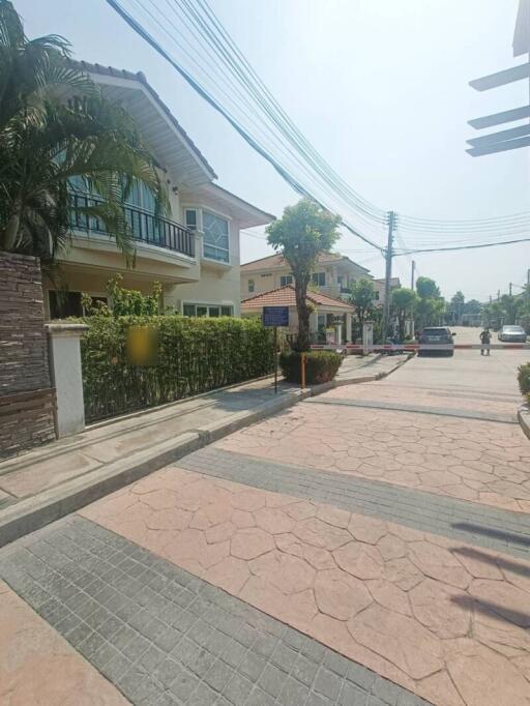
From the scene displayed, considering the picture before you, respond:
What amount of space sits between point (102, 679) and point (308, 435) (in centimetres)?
416

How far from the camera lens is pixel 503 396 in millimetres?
8672

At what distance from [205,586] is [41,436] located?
11.4 feet

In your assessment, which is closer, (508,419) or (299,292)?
(508,419)

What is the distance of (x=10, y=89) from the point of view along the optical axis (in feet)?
13.2

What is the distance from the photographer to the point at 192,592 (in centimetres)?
236

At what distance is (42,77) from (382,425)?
6.92 m

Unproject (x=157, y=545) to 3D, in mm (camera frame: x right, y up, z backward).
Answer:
(-903, -1618, -2877)

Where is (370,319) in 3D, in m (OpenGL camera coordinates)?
(8.69, 2.78, -28.22)

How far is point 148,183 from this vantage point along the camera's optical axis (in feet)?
16.8

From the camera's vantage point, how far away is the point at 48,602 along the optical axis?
7.63ft

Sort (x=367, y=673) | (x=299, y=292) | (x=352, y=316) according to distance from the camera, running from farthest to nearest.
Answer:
(x=352, y=316), (x=299, y=292), (x=367, y=673)

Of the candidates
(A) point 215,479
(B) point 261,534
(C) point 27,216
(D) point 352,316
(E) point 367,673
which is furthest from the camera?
(D) point 352,316

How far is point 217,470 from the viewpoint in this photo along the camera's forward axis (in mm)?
4320

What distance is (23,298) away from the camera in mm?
4371

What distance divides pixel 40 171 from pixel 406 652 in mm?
6269

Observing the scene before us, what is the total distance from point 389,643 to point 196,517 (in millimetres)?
1914

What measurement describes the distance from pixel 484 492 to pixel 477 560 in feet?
4.17

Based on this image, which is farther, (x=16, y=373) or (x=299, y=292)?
(x=299, y=292)

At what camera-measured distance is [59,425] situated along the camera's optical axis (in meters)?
4.90

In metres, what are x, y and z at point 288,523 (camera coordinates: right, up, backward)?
(0.21, -1.57, -3.15)

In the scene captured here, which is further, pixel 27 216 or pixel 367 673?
pixel 27 216

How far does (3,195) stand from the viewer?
14.8ft
